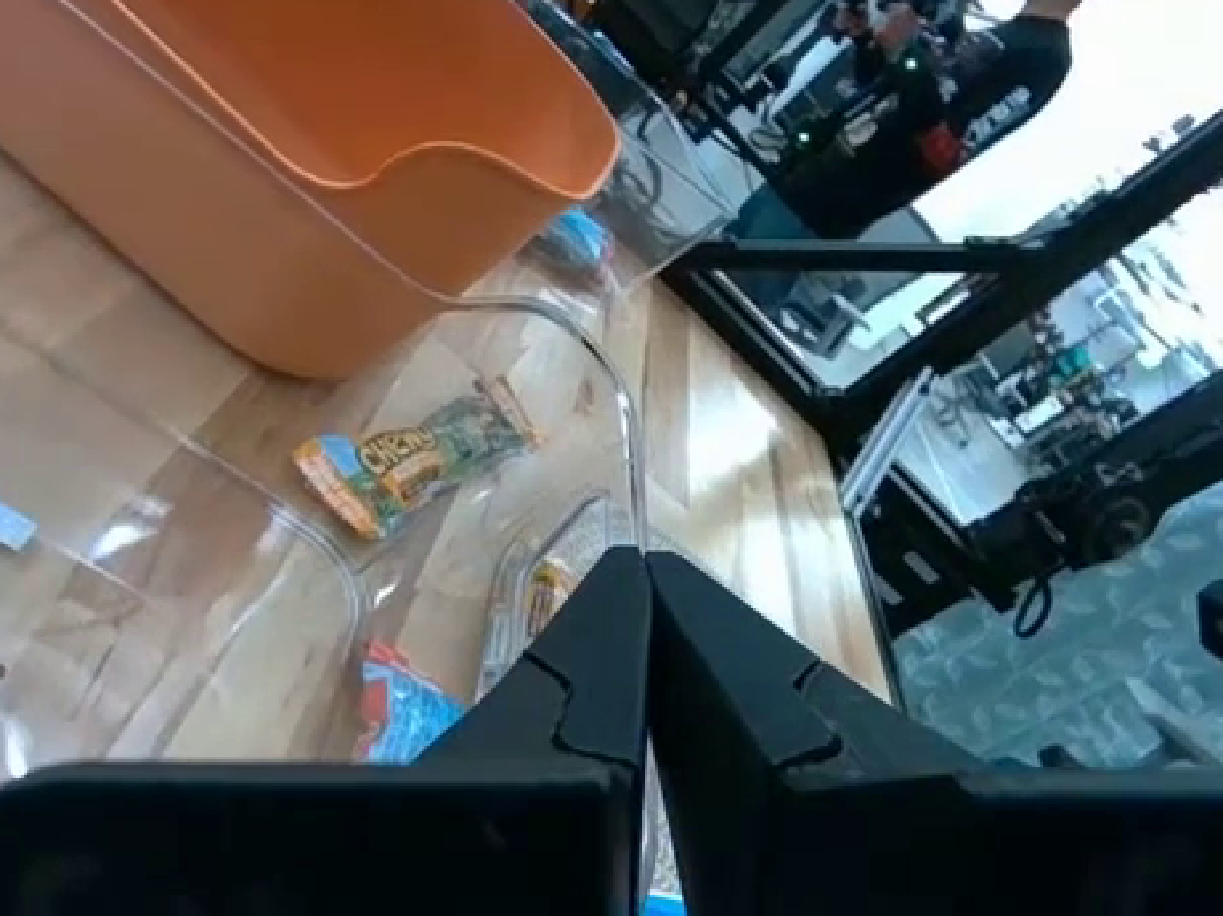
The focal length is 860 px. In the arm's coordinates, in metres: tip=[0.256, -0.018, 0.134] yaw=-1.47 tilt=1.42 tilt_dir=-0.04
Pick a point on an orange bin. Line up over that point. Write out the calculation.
Orange bin: pixel (335, 120)
Where the gripper would land: below the picture
Error right in the picture: about -0.086 m
Error up in the picture: about 0.336 m
Picture right, in the arm's axes = (cos(yaw), sin(yaw)) = (cos(-1.47), sin(-1.47)) = (0.101, -0.995)
Picture up, in the arm's axes = (-sin(yaw), cos(yaw)) = (0.995, 0.101)
Move = error right * picture right + error up * picture up = -0.086 * (0.101, -0.995) + 0.336 * (0.995, 0.101) = (0.326, 0.120) m
Goal = tip + move = (0.256, -0.018) + (0.326, 0.120) = (0.582, 0.102) m
Distance to move = sqrt(0.326^2 + 0.120^2) = 0.347 m
Lined up before the move (within 0.02 m)? 0.347 >= 0.02, so no
